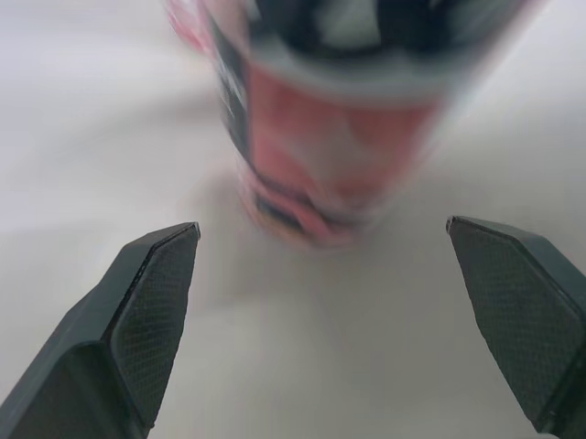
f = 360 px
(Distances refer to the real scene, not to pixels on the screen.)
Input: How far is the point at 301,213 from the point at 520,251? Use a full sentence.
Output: The straight-line distance between the point at 301,213 and the point at 520,251 is 6.4 cm.
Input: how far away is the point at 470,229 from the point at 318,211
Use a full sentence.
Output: Going straight from the point at 318,211 to the point at 470,229 covers 4.4 cm.
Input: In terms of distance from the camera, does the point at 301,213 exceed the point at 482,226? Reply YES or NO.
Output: YES.
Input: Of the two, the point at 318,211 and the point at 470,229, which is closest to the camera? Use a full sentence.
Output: Depth-wise, of the point at 318,211 and the point at 470,229, the nearer is the point at 470,229.
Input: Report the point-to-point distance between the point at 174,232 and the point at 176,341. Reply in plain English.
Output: Straight-line distance, the point at 174,232 to the point at 176,341: 2.6 cm.
